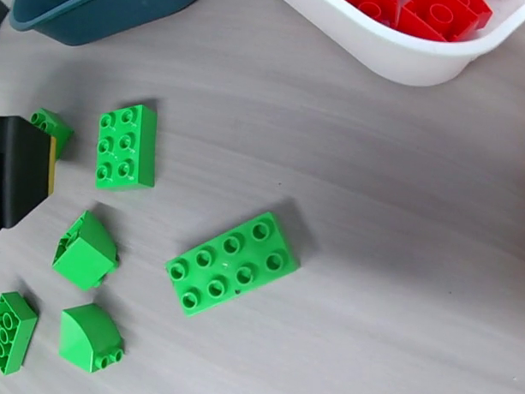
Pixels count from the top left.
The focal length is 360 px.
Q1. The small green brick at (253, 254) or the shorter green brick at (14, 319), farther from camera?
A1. the shorter green brick

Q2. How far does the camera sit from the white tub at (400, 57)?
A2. roughly 13.6cm

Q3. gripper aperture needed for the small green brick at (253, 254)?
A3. roughly 3.1cm

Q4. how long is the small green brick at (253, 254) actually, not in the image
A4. roughly 6.3cm

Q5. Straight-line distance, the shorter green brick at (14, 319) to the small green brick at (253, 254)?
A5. roughly 19.5cm

